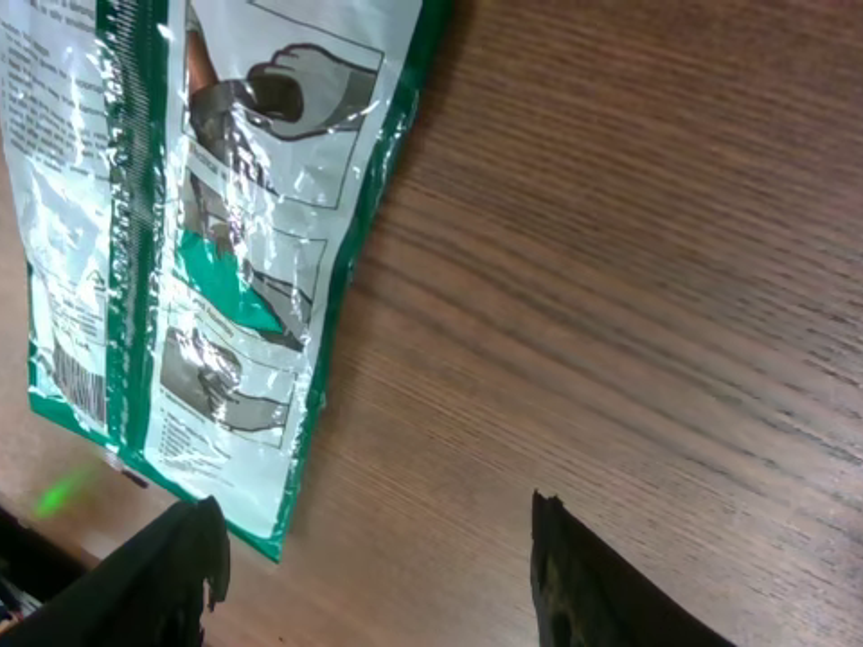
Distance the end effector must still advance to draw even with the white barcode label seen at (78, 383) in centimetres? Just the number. 13.5
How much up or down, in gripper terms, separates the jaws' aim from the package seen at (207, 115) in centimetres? 5.8 up
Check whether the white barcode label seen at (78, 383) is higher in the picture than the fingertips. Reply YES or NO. YES.
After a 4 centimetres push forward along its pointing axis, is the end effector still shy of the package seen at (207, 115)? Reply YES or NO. YES.
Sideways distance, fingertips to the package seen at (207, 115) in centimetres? 3.9 left
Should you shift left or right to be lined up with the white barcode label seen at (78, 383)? left
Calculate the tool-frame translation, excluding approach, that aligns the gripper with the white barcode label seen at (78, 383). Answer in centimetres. 11.9 left / 5.2 down
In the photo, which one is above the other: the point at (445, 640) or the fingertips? The fingertips.
